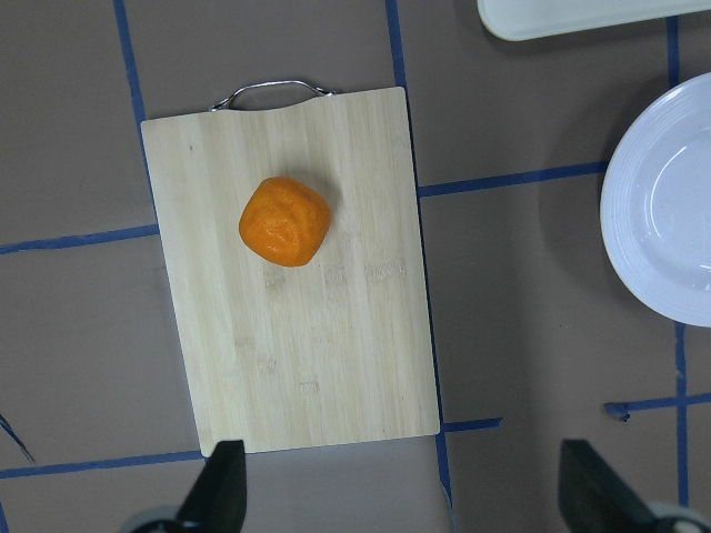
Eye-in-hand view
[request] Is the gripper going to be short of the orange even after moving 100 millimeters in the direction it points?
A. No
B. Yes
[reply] B
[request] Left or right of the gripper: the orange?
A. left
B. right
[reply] A
